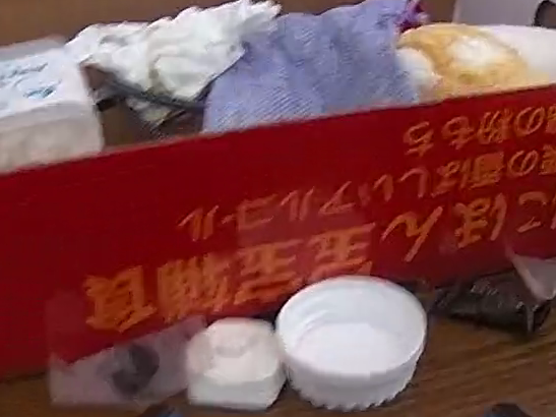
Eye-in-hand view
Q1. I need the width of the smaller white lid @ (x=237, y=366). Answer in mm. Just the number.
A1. 27

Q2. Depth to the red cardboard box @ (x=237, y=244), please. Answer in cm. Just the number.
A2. 21.0

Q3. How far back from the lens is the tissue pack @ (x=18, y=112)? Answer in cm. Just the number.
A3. 27.2

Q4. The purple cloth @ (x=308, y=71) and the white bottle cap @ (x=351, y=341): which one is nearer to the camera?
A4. white bottle cap

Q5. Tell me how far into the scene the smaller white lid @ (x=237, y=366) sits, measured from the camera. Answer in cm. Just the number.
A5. 20.7

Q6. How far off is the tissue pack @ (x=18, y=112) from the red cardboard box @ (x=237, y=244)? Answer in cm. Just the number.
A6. 12.4

